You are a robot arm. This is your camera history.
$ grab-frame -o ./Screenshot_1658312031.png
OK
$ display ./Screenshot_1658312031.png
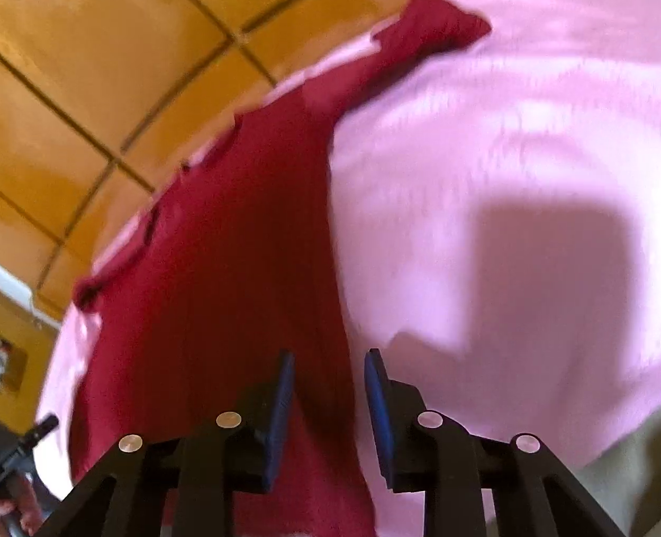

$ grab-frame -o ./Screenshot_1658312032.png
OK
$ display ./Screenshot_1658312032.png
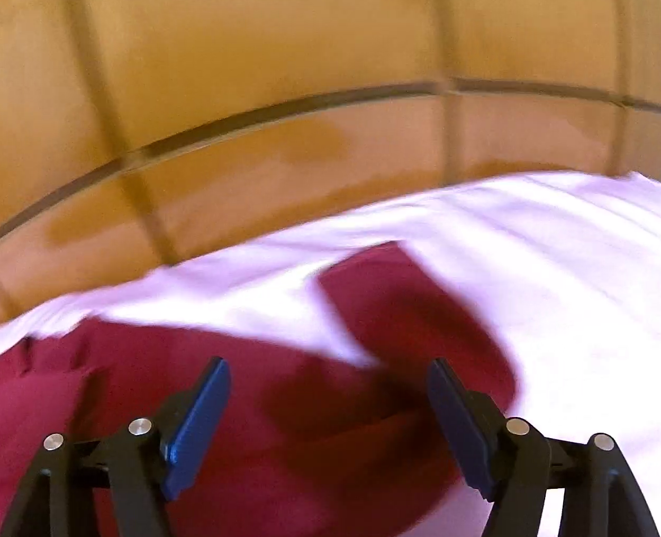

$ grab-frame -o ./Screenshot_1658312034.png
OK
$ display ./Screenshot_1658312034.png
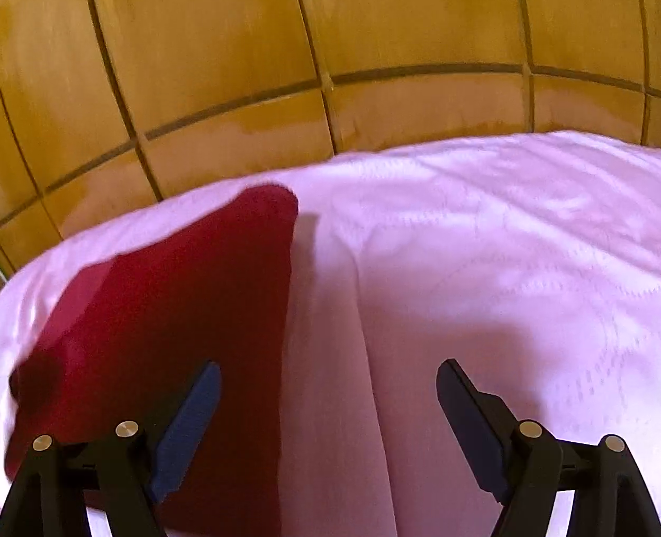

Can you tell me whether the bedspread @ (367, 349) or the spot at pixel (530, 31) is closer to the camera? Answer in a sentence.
The bedspread @ (367, 349) is nearer.
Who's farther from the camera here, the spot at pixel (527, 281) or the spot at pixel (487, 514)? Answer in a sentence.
The spot at pixel (527, 281) is farther.
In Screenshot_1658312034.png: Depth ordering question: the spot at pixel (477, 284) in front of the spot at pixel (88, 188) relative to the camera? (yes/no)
yes
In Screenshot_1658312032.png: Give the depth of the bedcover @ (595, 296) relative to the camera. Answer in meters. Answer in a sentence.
I'd estimate 0.228 m.
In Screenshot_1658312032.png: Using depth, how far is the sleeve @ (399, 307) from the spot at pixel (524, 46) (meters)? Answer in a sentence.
I'd say 0.429 m.
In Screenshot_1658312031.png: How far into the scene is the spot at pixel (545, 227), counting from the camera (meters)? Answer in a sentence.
It's 0.125 m away.
